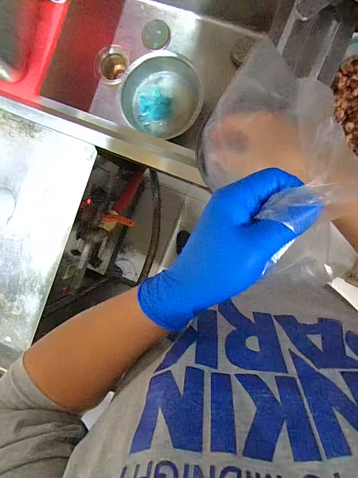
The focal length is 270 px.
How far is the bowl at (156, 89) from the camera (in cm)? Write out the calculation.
Edge pixels: (161, 49), (161, 139)
Real span: about 25.4 cm
Apparent span = 139 - 49 = 90 px
Distance = focal length * real span / apparent span = 270 * 25.4 / 90 = 76.2 cm
